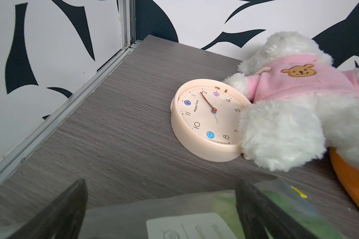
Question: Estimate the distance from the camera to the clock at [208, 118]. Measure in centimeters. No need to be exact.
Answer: Estimated at 20 centimetres.

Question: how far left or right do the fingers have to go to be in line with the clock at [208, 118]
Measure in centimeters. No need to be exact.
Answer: Roughly 7 centimetres right.

